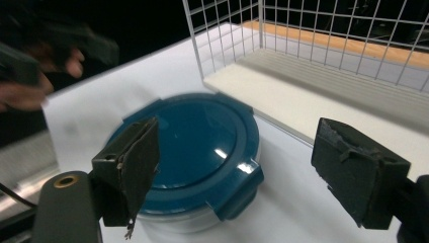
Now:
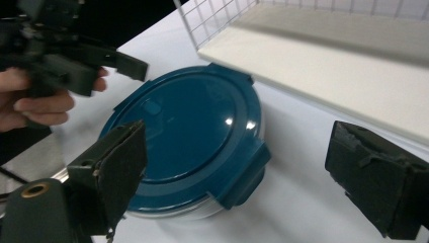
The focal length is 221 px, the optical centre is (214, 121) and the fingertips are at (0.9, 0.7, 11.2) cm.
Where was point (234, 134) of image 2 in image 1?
[234, 154]
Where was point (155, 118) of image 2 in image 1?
[163, 133]
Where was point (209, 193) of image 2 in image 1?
[208, 203]
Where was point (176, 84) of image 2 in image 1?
[185, 105]
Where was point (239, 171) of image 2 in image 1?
[236, 187]
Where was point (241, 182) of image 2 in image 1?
[236, 198]
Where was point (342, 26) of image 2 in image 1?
[332, 79]
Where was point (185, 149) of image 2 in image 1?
[188, 163]
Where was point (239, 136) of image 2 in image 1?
[238, 157]
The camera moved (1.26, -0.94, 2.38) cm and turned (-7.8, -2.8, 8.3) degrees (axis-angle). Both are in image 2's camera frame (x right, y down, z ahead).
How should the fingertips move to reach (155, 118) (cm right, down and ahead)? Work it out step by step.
In image 1: (163, 133)
Lens distortion: small
With the camera's turn undone = (163, 133) rotated by (7.8, 2.8, -8.3) degrees = (174, 109)
Parallax in x = 174 - 155 = 19 px
Pixels from centre = 174 - 214 = -40 px
Depth = (focal length * move right - pixels from centre * move ahead) / parallax = (221 * 1.26 - (-40) * 2.38) / 19 = (278.46 - (-95.2)) / 19 = 373.66 / 19 = 19.7 cm
Right of the camera = (x - centre x) * depth / focal length = (155 - 214) * 19.7 / 221 = -5.3 cm
Down from the camera = (y - centre y) * depth / focal length = (118 - 121) * 19.7 / 221 = -0.3 cm
Offset = (right, down, depth) - fingertips = (-5.3, -0.3, 19.7) - (0.9, 0.7, 11.2) = (-6.2, -1.0, 8.5) cm
Is that point where the fingertips would close? no
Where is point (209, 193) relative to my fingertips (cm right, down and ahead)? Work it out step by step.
In image 1: (208, 203)
Lens distortion: small
With the camera's turn undone = (208, 203) rotated by (7.8, 2.8, -8.3) degrees = (228, 170)
Parallax in y = 170 - 193 = -23 px
Pixels from centre = 170 - 121 = 49 px
Depth = (focal length * move down - pixels from centre * move ahead) / parallax = (221 * (-0.94) - 49 * 2.38) / (-23) = (-207.74 - 116.62) / (-23) = -324.36 / (-23) = 14.1 cm
Right of the camera = (x - centre x) * depth / focal length = (209 - 214) * 14.1 / 221 = -0.3 cm
Down from the camera = (y - centre y) * depth / focal length = (193 - 121) * 14.1 / 221 = 4.6 cm
Offset = (right, down, depth) - fingertips = (-0.3, 4.6, 14.1) - (0.9, 0.7, 11.2) = (-1.2, 3.9, 2.9) cm
Is that point where the fingertips would close? no
